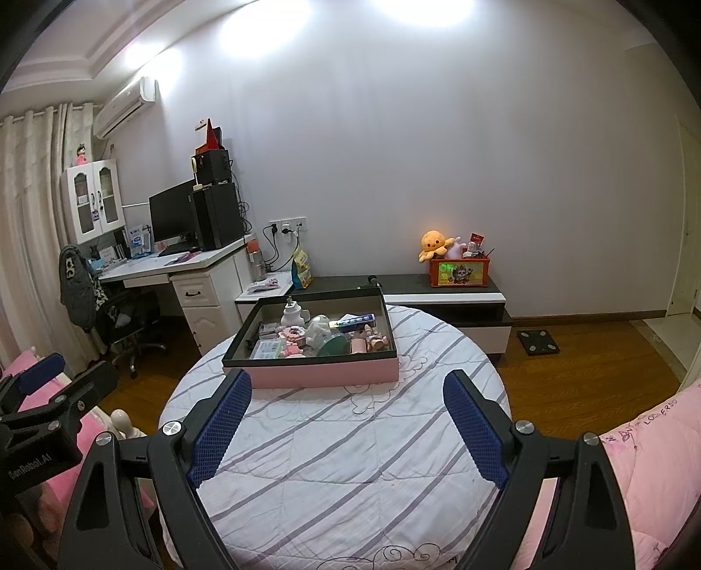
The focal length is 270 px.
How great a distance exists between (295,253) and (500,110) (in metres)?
1.530

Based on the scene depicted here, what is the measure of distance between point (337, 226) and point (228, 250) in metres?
0.655

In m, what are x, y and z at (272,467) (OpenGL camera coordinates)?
(-0.089, -0.203, -0.277)

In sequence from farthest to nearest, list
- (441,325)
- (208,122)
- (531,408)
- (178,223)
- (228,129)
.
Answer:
(178,223)
(228,129)
(208,122)
(531,408)
(441,325)

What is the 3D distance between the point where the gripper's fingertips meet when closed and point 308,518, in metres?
0.213

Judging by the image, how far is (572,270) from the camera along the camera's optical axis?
1370mm

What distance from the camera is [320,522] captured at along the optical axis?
0.208 meters

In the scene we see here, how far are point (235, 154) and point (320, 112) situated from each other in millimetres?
610

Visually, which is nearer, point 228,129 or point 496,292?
point 496,292

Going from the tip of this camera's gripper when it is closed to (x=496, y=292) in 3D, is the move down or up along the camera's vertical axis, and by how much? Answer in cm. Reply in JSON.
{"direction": "up", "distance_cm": 7.9}

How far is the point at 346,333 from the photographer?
503 mm

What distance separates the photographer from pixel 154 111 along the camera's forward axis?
1.360m

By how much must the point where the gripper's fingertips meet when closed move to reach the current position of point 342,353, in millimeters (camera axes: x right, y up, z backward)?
(-6, -48, -302)

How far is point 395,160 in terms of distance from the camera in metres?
1.351

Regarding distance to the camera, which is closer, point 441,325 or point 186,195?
point 441,325

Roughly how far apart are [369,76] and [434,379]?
62.73 inches

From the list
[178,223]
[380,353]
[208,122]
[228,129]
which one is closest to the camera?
[380,353]

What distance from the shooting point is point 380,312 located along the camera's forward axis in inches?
23.33

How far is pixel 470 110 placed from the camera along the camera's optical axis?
3.700 feet

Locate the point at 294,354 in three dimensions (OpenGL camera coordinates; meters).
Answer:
(-0.084, -0.088, -0.432)

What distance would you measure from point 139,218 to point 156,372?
1355 mm

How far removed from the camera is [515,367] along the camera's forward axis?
4.222ft

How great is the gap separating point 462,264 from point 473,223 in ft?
1.012

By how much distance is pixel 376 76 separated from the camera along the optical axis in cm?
114.0

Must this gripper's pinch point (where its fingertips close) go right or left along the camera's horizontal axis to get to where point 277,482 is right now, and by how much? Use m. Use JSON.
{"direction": "left", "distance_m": 0.080}

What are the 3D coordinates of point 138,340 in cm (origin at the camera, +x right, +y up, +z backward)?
(-166.2, -32.2, -169.1)

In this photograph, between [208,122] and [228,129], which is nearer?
[208,122]
